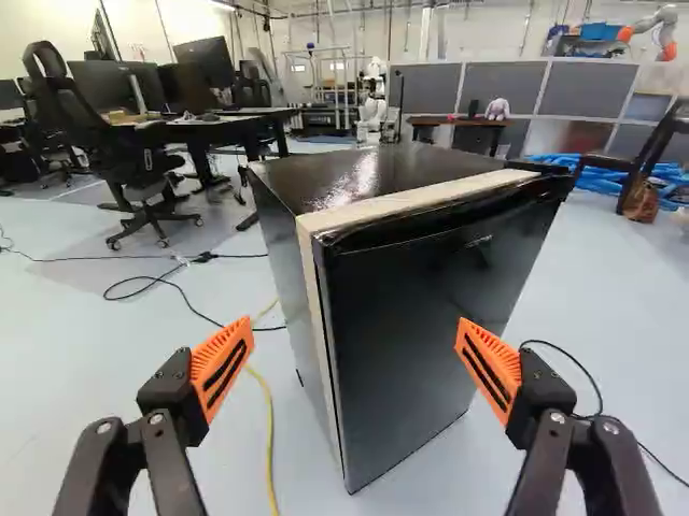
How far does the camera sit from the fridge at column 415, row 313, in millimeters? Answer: About 385mm from the camera.
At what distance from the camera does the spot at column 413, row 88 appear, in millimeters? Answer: Its depth is about 3061mm.
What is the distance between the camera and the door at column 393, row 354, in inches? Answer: The camera is 16.4in from the door at column 393, row 354.
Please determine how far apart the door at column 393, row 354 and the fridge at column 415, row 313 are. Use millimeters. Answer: Approximately 83mm.
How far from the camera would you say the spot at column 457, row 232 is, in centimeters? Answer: I'd estimate 33.9cm.
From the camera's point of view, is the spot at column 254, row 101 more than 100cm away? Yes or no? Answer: yes
